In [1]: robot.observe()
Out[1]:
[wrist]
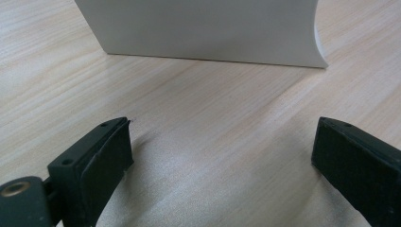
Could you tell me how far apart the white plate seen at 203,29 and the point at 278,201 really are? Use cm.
Best guess: 10 centimeters.
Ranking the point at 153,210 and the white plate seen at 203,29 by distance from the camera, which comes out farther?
The white plate seen at 203,29 is more distant.
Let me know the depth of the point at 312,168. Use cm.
Roughly 10 centimeters from the viewpoint.
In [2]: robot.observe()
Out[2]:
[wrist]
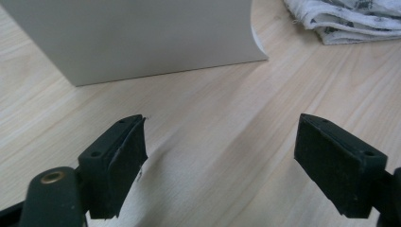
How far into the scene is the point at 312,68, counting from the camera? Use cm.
Close to 15 centimeters.
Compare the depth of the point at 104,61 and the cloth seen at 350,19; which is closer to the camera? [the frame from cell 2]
Going with the point at 104,61.
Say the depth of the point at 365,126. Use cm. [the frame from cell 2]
It's about 13 centimeters away.
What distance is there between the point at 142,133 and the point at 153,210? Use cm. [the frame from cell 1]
Close to 4 centimeters.
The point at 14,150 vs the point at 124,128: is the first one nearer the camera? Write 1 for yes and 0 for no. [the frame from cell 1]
0
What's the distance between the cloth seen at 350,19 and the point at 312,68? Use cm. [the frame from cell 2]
Estimated: 5 centimeters.
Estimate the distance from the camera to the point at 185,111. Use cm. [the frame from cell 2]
The point at 185,111 sits about 13 centimeters away.
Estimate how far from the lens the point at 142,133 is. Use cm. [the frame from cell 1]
I'd say 11 centimeters.
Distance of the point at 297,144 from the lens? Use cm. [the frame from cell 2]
Estimated at 9 centimeters.
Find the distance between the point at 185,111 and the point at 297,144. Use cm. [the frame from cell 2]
Roughly 7 centimeters in a straight line.
